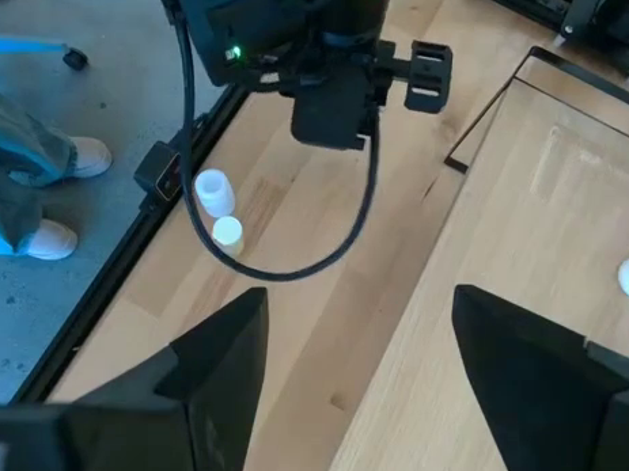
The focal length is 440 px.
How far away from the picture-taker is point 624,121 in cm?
36.4

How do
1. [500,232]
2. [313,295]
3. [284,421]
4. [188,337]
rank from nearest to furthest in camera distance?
[188,337] < [500,232] < [284,421] < [313,295]

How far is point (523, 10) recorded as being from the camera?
56.3 cm

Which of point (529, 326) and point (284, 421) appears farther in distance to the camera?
point (284, 421)

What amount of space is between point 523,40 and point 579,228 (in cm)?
33.8

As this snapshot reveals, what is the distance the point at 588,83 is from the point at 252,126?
1.086 feet

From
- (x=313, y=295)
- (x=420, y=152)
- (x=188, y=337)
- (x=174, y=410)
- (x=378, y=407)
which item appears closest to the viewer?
(x=174, y=410)

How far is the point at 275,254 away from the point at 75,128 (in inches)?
46.07

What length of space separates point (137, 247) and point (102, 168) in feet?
3.18

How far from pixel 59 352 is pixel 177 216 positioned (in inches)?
6.79

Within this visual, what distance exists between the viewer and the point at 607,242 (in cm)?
33.9

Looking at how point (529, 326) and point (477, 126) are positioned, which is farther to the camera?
point (477, 126)

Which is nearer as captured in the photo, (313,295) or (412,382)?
(412,382)

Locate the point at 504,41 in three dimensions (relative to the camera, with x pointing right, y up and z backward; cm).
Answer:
(24.5, 25.0, -55.8)

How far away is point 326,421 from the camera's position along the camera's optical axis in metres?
0.43

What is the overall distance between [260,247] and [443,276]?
8.31 inches

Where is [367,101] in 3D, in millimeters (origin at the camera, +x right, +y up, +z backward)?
(38, 96, -313)

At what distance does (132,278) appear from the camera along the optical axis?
0.45 metres

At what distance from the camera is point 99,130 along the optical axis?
134.9cm

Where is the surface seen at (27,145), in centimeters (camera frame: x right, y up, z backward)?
(-70.3, 22.0, -108.2)

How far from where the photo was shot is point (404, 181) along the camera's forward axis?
1.635 feet

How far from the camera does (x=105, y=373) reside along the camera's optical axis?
427mm

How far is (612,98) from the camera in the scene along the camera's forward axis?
0.34 m
